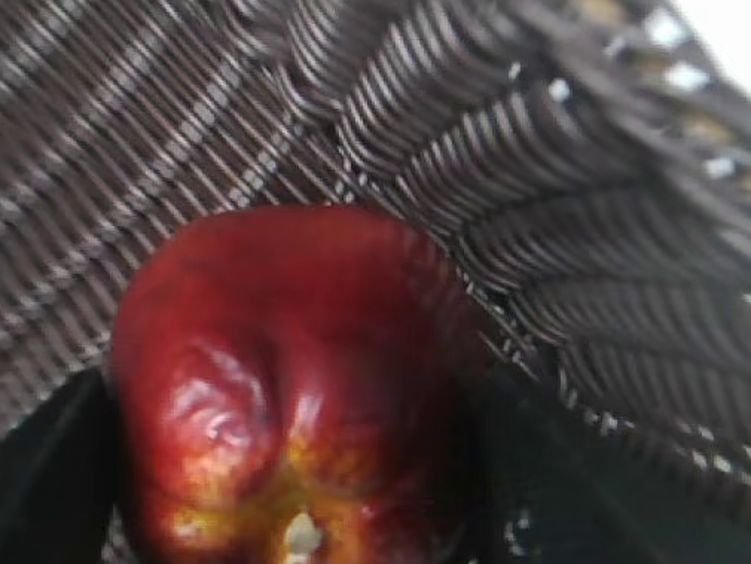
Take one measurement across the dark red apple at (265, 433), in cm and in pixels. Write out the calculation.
Physical size ≈ 5.0 cm
Endpoints: (127, 433), (464, 433)
Size in the image = 464 - 127 = 337 px
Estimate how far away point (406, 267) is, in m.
0.115
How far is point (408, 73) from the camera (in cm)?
14.9
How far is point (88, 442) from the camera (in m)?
0.096
